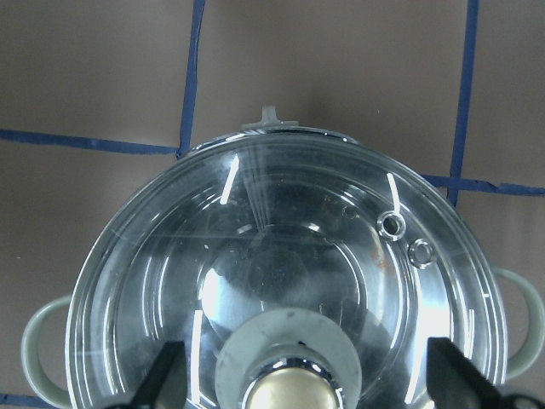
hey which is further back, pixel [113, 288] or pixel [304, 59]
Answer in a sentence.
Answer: Pixel [304, 59] sits farther back.
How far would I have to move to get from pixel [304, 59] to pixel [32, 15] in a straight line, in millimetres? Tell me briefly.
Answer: Estimated: 237mm.
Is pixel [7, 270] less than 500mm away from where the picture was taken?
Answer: yes
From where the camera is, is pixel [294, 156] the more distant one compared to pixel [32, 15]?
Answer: no
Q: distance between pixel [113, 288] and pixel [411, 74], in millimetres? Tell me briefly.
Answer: About 291mm.
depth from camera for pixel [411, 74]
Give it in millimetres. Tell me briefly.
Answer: Somewhere near 344mm.
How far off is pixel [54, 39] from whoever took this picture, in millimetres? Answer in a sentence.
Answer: The camera is 340mm from pixel [54, 39].
